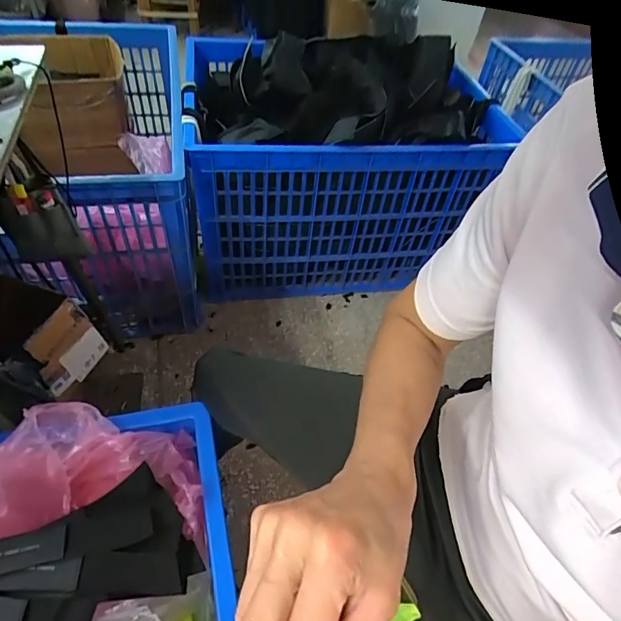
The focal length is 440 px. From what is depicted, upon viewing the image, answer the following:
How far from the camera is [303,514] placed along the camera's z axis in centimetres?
21.8

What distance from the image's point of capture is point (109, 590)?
48.7cm

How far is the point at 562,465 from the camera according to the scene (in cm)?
26.1

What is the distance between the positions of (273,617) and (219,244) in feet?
3.387

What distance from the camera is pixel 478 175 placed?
3.672ft

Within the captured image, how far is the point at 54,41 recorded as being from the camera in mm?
1255

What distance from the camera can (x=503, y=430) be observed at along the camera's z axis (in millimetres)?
307

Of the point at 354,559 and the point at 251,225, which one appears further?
the point at 251,225

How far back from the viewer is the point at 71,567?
483 millimetres

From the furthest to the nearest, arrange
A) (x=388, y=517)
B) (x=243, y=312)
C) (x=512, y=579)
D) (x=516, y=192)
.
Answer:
(x=243, y=312), (x=512, y=579), (x=516, y=192), (x=388, y=517)

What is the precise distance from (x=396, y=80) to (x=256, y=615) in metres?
1.290

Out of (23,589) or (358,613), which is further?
(23,589)

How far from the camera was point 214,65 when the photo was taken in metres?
1.445

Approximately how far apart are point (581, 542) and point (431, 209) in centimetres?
101.6

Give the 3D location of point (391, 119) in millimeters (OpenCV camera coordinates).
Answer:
(205, -484, 1119)

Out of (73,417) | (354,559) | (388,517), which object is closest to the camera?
(354,559)

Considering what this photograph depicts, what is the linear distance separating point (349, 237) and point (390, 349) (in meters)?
0.846

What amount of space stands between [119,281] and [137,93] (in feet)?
2.426

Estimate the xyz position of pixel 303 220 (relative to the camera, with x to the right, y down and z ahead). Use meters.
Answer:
(-0.018, -0.228, 1.121)

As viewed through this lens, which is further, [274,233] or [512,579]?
[274,233]

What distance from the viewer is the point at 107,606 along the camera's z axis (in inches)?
19.56

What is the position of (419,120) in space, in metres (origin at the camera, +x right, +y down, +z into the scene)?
(0.278, -0.485, 1.129)

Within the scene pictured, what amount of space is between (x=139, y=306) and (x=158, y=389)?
216 millimetres
